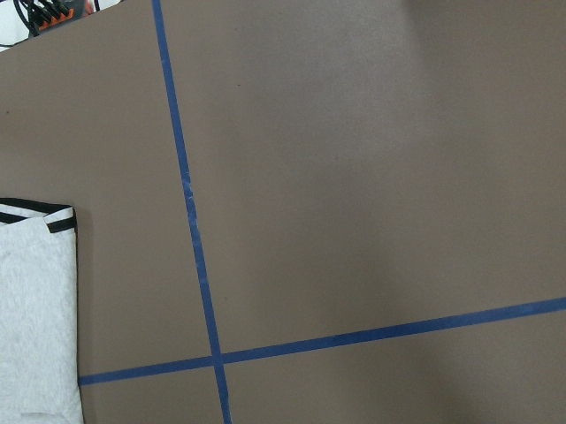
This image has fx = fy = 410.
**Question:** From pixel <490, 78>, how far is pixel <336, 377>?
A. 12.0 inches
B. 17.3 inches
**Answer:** A.

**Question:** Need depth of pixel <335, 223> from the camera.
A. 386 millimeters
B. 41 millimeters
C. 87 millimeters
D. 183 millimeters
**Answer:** A.

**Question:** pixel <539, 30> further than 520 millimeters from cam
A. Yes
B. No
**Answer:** B.

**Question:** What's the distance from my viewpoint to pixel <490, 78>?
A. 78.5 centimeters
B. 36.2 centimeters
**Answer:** B.

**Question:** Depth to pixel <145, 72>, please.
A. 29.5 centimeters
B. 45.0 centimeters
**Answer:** B.

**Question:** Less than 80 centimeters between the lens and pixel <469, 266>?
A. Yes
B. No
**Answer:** A.

